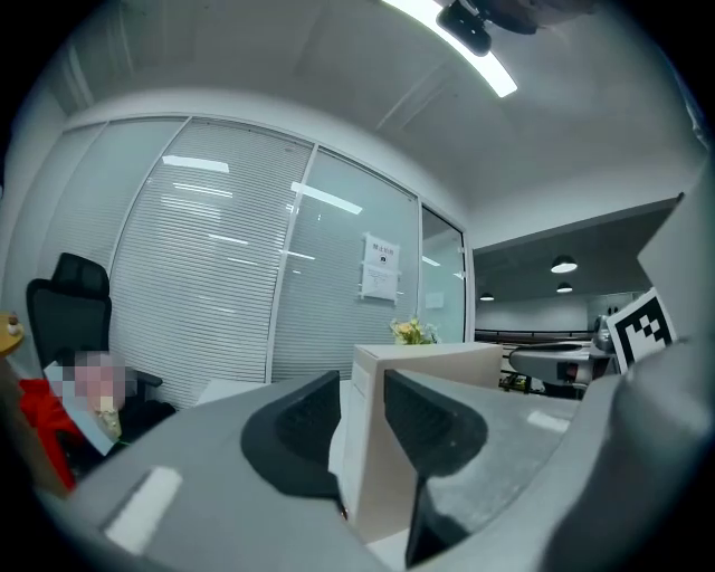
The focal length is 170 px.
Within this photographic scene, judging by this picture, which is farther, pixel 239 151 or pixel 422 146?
pixel 422 146

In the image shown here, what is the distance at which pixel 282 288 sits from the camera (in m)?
0.897

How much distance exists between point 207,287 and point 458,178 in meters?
3.093

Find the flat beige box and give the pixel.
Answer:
(436,361)

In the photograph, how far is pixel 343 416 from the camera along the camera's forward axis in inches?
18.90

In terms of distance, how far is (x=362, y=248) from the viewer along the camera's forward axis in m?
1.164

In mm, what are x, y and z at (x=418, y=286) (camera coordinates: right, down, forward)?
(502, -14, 1382)

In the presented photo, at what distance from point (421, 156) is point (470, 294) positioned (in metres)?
1.766

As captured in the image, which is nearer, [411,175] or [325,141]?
[325,141]

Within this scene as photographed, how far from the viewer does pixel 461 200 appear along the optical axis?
6.517 ft

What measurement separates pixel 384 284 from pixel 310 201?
0.770m

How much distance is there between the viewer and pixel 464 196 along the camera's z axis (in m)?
2.042

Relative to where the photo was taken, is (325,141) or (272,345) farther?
(325,141)

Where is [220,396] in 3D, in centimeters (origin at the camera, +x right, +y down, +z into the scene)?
(-49.0, 38.3, 43.6)

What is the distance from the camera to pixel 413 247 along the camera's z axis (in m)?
1.414

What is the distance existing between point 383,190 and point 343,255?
0.741 meters

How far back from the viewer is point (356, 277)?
112.4 centimetres

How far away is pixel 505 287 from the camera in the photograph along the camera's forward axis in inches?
163.92
